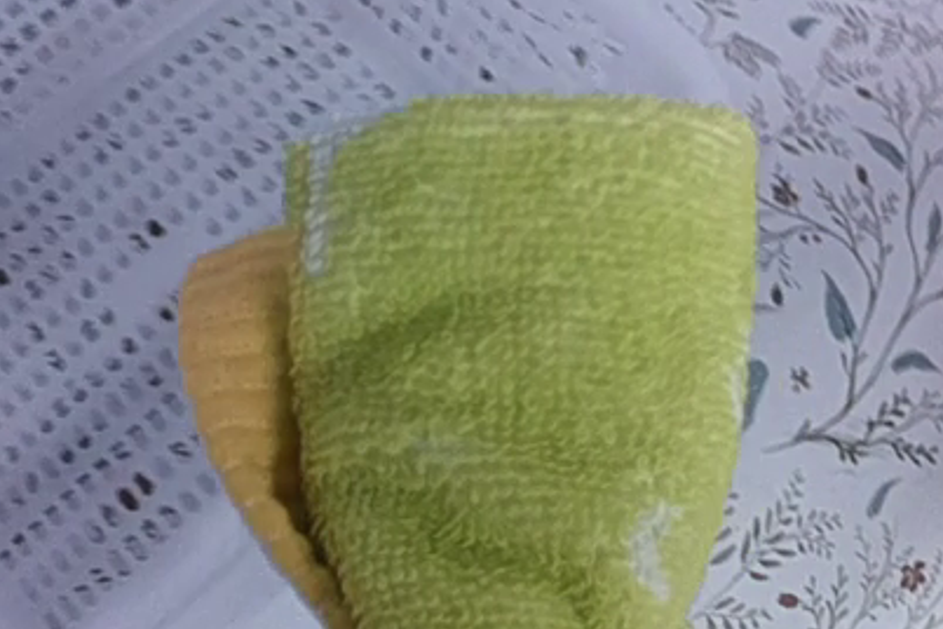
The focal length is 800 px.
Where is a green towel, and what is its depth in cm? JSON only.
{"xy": [524, 287], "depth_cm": 7.5}
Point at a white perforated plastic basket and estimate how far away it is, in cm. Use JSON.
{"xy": [8, 545], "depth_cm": 25.8}
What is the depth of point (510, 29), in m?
0.29
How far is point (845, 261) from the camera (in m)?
0.34
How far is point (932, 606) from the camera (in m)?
0.29
